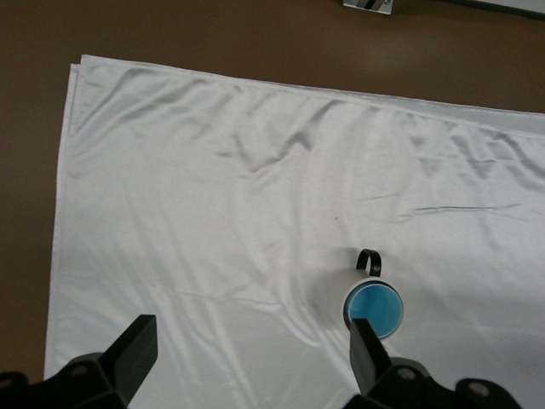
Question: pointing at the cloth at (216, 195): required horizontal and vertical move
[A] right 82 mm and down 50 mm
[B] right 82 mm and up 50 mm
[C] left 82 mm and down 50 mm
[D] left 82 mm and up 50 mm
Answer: D

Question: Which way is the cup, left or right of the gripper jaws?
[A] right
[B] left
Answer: A

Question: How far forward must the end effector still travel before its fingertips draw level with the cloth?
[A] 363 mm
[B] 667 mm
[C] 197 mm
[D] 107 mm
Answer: A

